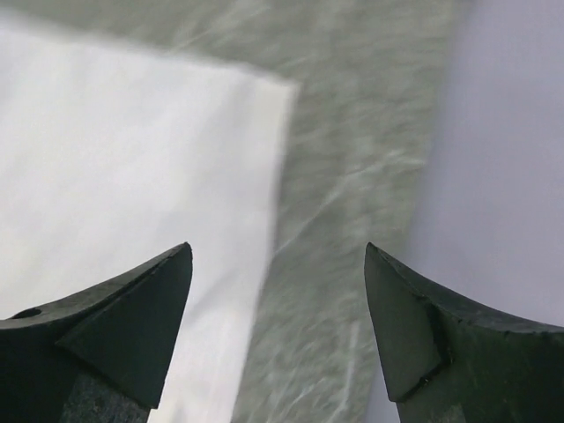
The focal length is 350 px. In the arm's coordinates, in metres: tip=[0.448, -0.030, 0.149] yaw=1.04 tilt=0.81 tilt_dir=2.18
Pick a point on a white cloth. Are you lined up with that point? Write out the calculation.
White cloth: at (139, 152)
Spot straight below the gripper: (214, 208)
Offset right in the image ≈ -0.051 m
Offset up in the image ≈ 0.044 m
Image right, in the arm's axes = (cos(yaw), sin(yaw)) = (cos(1.04), sin(1.04)) = (0.506, 0.862)
Image up, in the arm's axes = (-sin(yaw), cos(yaw)) = (-0.862, 0.506)
Move = offset right × image right + offset up × image up = -0.051 × (0.506, 0.862) + 0.044 × (-0.862, 0.506) = (-0.064, -0.022) m
New position = tip + move = (0.448, -0.030) + (-0.064, -0.022) = (0.384, -0.052) m
Distance to move = √((-0.064)² + (-0.022)²) = 0.068 m
Lined up (within 0.02 m)? 0.068 ≥ 0.02, so no
